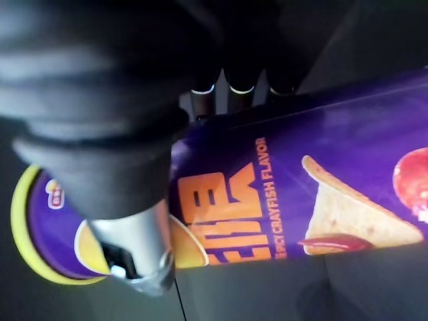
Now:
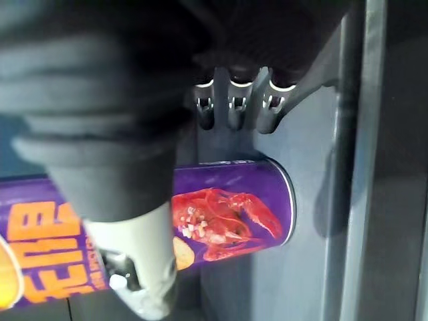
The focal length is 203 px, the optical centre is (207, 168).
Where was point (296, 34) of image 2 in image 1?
on the gripper
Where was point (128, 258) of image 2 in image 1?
on the gripper
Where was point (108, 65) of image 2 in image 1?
on the gripper
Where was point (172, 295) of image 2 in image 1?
on the gripper
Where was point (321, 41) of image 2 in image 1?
on the gripper
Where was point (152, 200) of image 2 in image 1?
on the gripper
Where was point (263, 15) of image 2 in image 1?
on the gripper
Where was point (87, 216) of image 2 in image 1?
on the gripper
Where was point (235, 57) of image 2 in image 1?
on the gripper
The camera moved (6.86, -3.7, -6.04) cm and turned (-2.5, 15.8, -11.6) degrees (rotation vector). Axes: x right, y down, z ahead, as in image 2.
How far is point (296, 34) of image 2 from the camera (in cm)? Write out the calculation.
Same point in image 1: it moves with the camera, so can't triangulate
Depth by eye ~ 6.2 cm
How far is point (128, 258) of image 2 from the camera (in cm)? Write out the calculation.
Same point in image 1: it moves with the camera, so can't triangulate
Depth by eye ~ 7.1 cm
